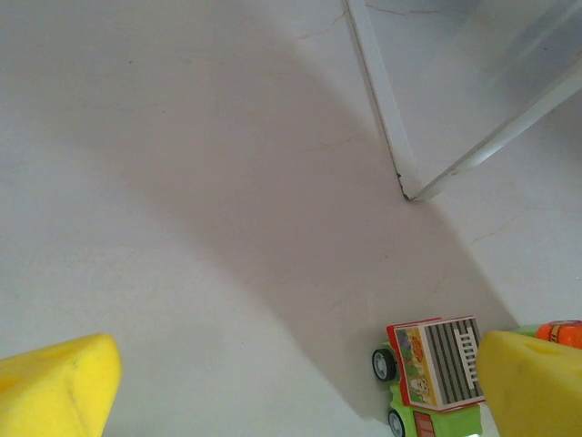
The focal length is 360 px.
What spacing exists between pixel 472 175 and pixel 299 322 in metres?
0.137

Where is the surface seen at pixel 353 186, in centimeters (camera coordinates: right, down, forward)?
(3.2, -1.6, 18.5)

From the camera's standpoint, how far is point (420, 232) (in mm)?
186

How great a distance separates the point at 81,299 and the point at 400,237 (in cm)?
14.5

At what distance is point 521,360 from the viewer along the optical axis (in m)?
0.076

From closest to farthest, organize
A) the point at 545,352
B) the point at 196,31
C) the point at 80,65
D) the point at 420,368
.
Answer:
the point at 545,352 → the point at 420,368 → the point at 80,65 → the point at 196,31

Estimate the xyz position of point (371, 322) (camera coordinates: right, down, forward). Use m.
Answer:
(0.036, 0.048, 0.162)

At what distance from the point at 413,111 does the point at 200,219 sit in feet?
0.468

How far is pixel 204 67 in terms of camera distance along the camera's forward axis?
18.5 cm

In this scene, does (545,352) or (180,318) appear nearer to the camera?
(545,352)

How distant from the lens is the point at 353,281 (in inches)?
6.56

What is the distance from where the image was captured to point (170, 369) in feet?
0.442

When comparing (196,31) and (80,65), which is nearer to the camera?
(80,65)

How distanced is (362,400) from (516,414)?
81 mm

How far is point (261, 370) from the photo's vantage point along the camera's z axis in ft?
0.469

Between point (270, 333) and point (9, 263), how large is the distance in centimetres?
10.3

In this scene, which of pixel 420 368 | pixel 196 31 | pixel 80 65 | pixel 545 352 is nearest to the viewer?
pixel 545 352

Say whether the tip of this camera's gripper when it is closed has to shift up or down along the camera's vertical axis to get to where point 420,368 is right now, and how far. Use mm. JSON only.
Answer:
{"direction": "down", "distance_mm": 19}

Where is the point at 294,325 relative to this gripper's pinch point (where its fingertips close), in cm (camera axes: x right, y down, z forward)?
(0.0, 1.1, 5.9)

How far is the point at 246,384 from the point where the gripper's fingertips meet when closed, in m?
0.059

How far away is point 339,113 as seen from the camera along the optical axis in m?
0.199

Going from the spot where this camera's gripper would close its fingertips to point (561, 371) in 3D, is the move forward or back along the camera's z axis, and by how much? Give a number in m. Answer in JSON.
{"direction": "back", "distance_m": 0.025}

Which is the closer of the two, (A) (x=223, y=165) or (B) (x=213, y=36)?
(A) (x=223, y=165)

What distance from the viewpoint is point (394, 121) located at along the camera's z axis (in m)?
0.206

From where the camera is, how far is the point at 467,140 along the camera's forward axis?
0.717 feet

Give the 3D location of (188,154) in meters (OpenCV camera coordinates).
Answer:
(-0.048, -0.030, 0.167)

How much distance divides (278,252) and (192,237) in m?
0.038
